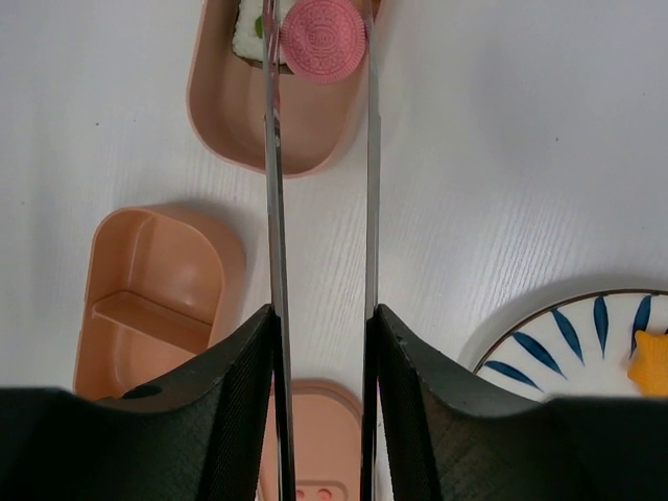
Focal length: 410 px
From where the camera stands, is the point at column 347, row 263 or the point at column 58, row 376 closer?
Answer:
the point at column 347, row 263
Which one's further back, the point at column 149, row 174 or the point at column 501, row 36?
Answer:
the point at column 149, row 174
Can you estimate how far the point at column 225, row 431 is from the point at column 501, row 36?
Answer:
26.3 centimeters
